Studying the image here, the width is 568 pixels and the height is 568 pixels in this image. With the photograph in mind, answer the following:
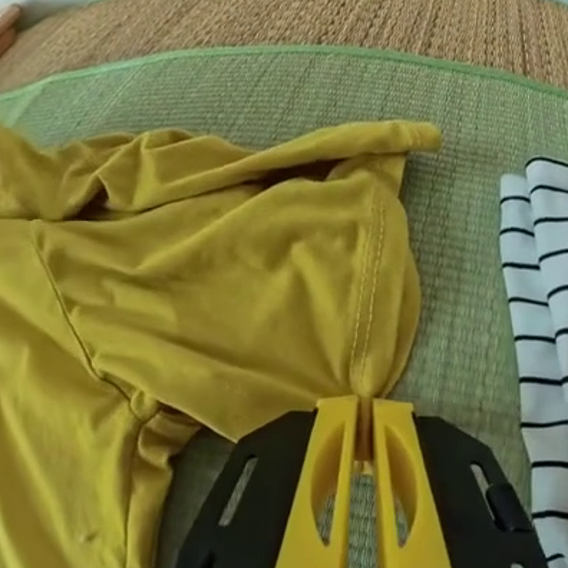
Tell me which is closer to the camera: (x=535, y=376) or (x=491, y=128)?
(x=535, y=376)

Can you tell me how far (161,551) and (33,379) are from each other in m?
0.12

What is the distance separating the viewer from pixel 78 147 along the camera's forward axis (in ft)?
0.98

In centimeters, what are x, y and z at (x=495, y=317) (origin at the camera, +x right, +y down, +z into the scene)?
(10.9, 1.3, 19.1)

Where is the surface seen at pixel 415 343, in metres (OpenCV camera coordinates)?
(0.065, 0.028, 0.192)

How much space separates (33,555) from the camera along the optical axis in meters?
0.16

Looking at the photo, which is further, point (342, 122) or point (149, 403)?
point (342, 122)

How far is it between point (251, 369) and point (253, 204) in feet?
0.31

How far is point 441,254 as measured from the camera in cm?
21.8

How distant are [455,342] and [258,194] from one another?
0.451ft

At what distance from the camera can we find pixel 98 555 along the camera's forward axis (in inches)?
6.34

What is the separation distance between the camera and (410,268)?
20.5cm

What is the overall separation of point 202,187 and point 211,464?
0.536 ft

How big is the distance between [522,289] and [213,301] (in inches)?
6.44

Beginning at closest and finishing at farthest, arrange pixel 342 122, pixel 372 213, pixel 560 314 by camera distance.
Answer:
pixel 560 314 < pixel 372 213 < pixel 342 122

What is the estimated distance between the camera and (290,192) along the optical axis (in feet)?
0.76

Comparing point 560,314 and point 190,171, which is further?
point 190,171

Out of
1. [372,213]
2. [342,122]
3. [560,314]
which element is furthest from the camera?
[342,122]

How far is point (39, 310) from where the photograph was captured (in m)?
0.24

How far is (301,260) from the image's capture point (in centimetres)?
21.5

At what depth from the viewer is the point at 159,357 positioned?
0.20 meters

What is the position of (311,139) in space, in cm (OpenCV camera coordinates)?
(1.4, -8.9, 24.8)

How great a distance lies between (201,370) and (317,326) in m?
0.06
